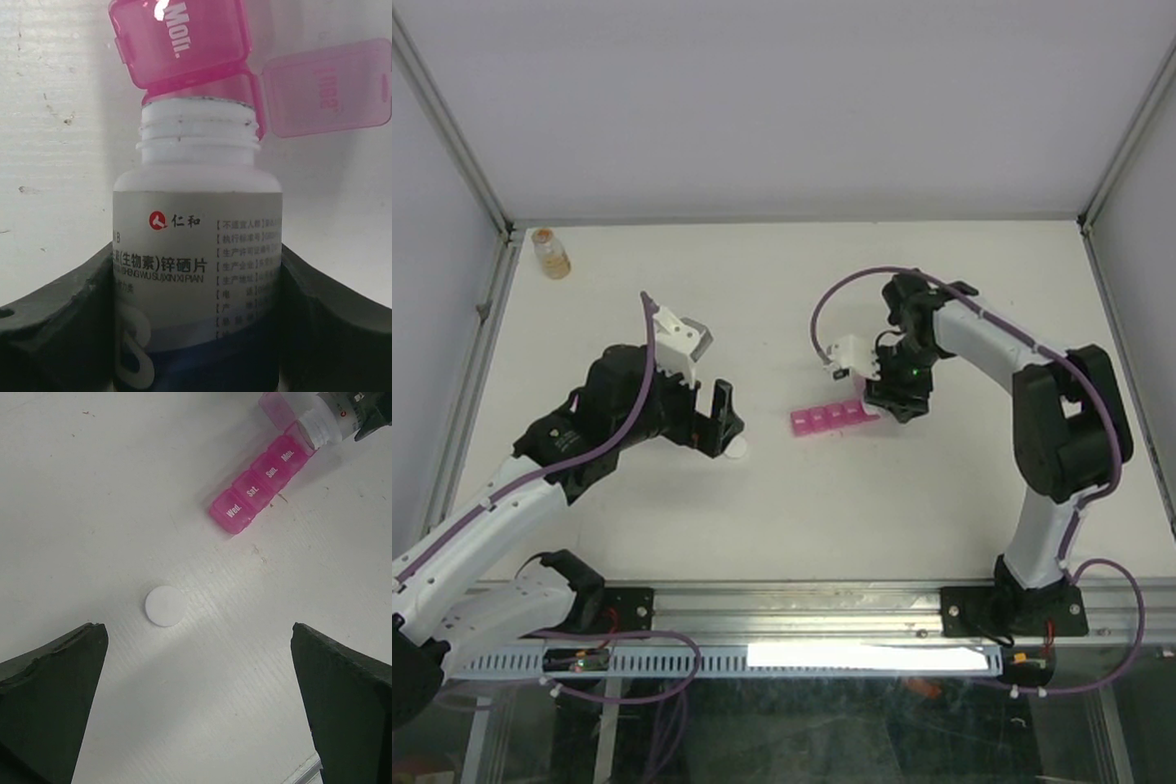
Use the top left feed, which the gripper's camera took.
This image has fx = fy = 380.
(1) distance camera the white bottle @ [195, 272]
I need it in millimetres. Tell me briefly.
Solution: 91 mm, roughly.
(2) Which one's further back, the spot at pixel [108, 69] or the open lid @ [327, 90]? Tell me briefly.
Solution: Farther: the spot at pixel [108, 69]
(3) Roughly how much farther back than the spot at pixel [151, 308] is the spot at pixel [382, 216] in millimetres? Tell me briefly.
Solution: By about 81 mm.
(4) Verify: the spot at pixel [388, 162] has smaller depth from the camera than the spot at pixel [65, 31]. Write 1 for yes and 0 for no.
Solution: 0
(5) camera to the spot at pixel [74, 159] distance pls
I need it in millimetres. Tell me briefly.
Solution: Depth: 164 mm.
